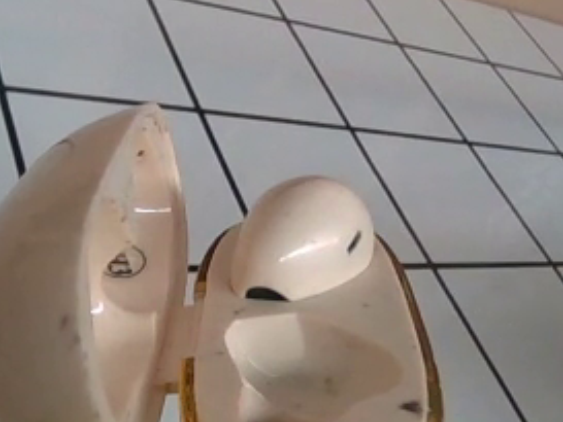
- From the camera's view, which side of the seated earbud seen at 310,235 should you push, right or left, to slide it toward the lid seen at 75,272?
- right
- To keep the lid seen at 75,272 from colliding with the seated earbud seen at 310,235, which sideways direction in the image should it not be moved, right or left?
- right
